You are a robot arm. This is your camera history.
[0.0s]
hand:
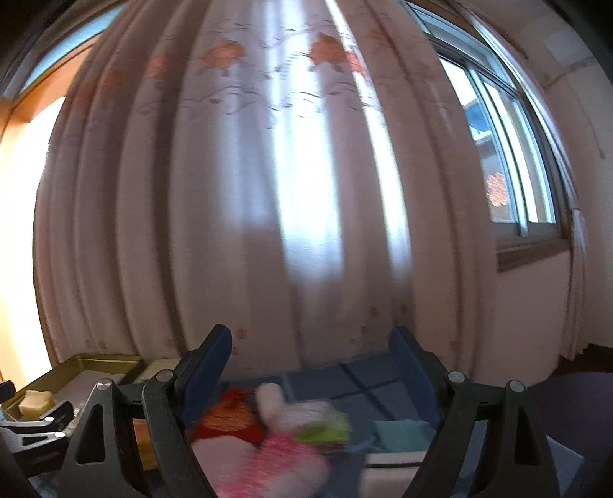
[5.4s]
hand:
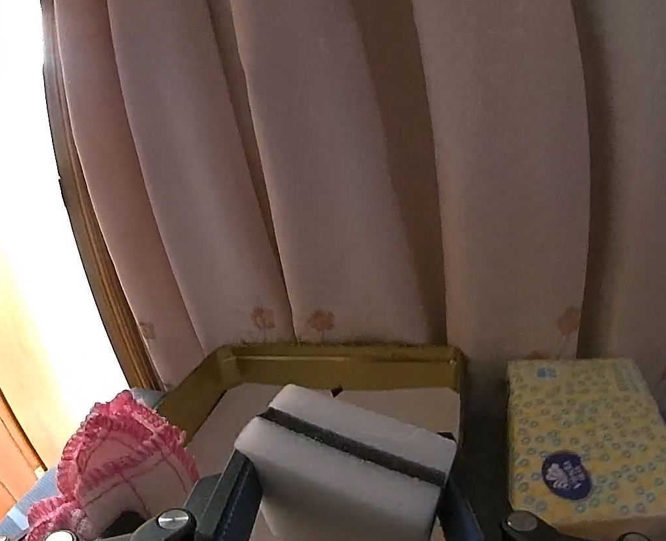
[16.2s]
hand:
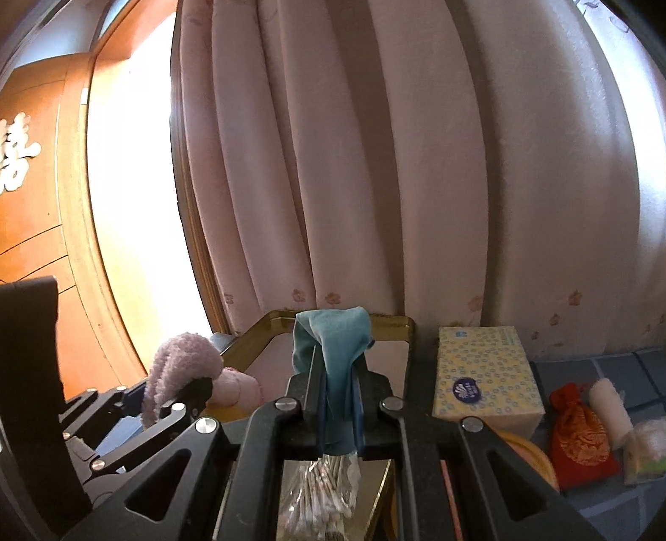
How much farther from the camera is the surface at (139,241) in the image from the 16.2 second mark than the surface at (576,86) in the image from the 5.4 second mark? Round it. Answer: 78 cm
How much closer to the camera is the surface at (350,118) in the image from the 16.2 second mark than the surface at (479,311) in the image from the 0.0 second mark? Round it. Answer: 14 cm
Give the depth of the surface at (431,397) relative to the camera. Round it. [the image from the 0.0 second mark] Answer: 6 cm
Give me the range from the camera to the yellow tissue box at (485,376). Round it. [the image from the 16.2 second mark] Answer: 18 cm
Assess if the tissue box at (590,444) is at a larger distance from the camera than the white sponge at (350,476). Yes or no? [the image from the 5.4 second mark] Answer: yes
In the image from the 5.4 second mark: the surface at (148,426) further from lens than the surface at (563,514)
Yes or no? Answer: yes
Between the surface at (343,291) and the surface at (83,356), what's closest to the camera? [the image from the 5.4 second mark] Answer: the surface at (343,291)
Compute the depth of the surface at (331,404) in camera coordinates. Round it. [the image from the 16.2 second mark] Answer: 9 cm
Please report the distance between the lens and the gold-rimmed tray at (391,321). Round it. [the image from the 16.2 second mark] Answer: 30 cm
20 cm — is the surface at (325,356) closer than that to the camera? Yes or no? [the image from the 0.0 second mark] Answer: no
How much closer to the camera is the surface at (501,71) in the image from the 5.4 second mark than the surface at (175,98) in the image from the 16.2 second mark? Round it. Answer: 16 cm
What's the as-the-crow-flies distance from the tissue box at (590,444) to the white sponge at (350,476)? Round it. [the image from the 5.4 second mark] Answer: 14 cm
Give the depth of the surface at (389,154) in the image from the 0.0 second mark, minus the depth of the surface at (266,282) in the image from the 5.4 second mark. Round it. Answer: 10 cm
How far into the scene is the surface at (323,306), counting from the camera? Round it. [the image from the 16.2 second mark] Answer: 33 cm
